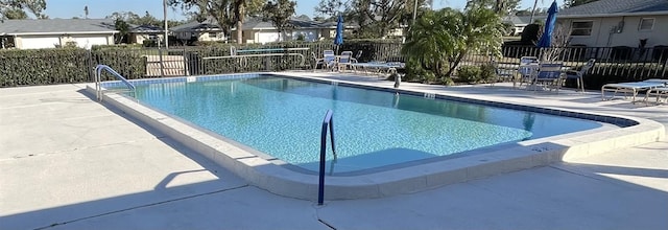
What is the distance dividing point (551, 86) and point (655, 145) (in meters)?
5.41

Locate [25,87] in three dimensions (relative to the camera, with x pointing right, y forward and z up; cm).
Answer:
(-831, 1117, 74)

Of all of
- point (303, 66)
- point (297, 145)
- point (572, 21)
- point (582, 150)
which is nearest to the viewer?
point (582, 150)

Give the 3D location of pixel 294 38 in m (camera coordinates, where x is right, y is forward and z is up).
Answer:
(-3.84, 40.75, 7.54)

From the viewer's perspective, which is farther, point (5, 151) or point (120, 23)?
point (120, 23)

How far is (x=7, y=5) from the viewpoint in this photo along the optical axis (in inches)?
795

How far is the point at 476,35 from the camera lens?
11.5 metres

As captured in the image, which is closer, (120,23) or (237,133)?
(237,133)

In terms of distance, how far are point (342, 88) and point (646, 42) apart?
16925mm

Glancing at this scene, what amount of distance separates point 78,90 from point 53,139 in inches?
229

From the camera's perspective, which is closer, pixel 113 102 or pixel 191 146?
pixel 191 146

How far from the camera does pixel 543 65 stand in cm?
980

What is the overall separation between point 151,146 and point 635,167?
5.47 meters

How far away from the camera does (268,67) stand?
1543 centimetres

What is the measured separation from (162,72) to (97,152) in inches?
360

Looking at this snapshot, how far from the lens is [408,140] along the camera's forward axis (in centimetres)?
634

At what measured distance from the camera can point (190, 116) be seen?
8.16 metres

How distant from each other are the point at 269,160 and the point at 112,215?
1.57 metres

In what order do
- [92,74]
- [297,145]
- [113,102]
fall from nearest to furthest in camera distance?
1. [297,145]
2. [113,102]
3. [92,74]

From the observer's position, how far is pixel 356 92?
11.0 metres

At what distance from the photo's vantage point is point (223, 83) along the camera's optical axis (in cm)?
1337

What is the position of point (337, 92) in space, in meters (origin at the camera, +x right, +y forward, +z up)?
(0.10, 11.28, 0.61)

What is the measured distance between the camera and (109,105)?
27.4 ft
